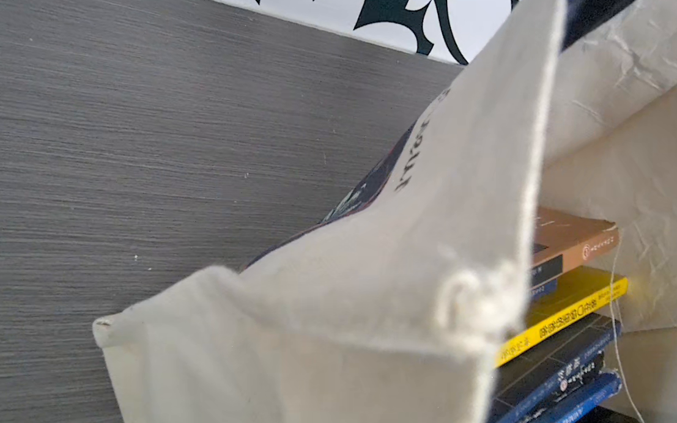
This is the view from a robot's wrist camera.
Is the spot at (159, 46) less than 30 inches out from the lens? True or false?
true

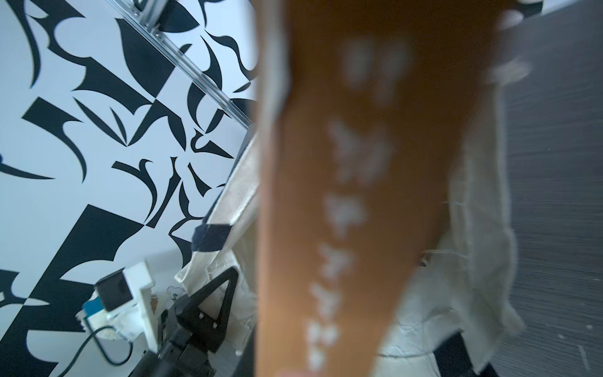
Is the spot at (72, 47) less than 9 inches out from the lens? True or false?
false

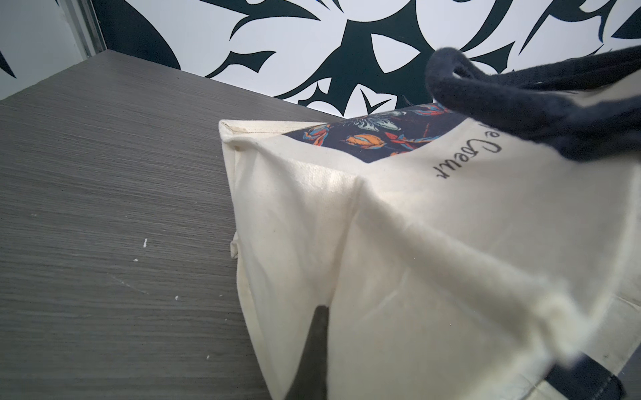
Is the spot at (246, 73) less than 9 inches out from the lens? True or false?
false

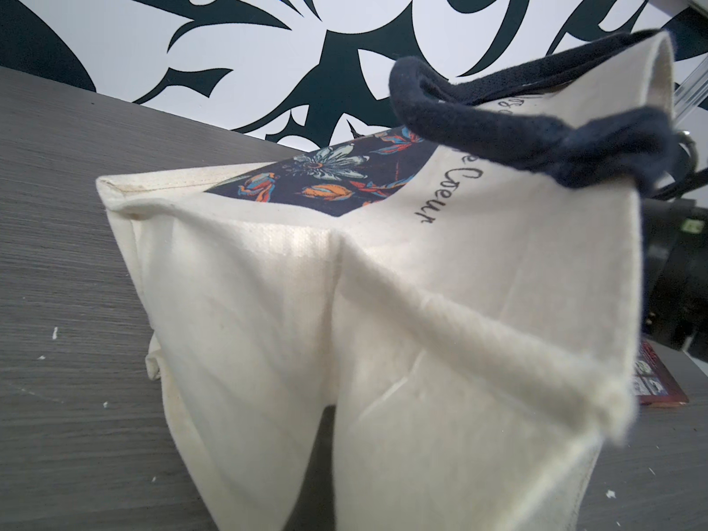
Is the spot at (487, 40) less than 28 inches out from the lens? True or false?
true

